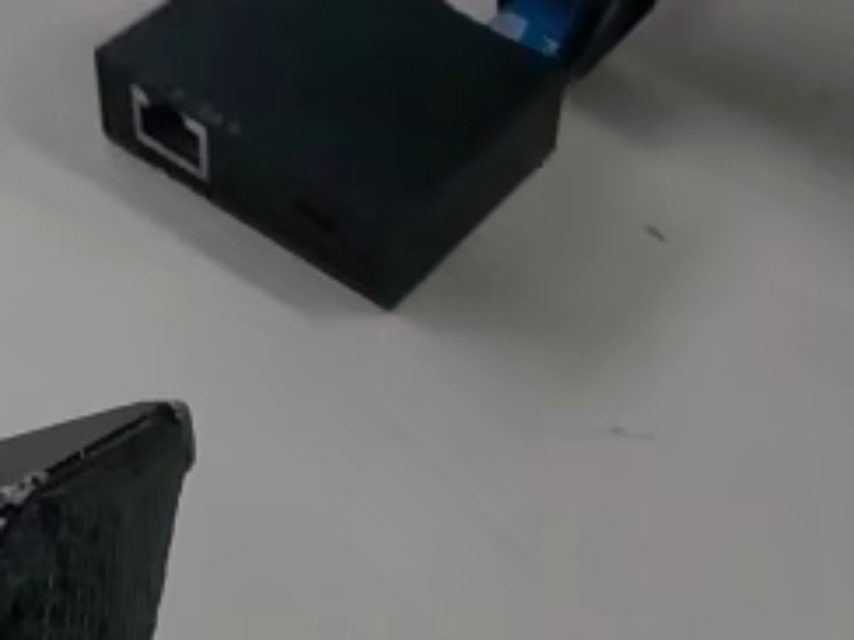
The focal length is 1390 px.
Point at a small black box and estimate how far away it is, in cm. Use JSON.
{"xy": [344, 110], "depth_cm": 19.7}
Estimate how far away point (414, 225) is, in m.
0.19
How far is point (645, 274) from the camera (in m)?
0.20
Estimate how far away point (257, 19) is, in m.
0.21
